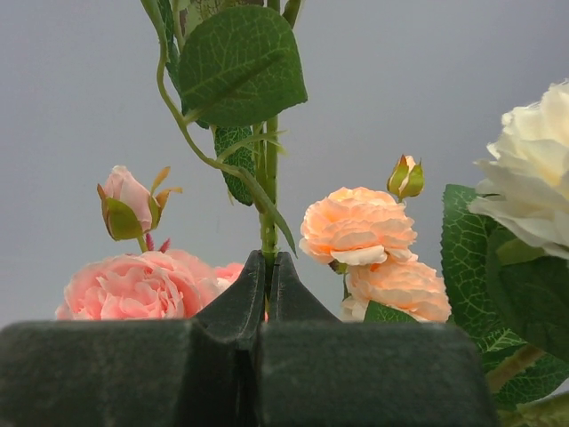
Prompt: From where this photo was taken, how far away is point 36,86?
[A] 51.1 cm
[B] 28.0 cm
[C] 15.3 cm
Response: A

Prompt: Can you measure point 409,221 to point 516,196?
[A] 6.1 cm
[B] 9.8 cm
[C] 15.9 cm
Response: C

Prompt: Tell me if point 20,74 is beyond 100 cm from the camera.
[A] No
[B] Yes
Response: A

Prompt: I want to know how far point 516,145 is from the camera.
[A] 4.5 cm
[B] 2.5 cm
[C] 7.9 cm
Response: C

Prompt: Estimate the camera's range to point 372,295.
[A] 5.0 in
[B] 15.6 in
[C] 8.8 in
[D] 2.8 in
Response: C

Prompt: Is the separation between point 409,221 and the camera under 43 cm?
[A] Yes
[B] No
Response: A

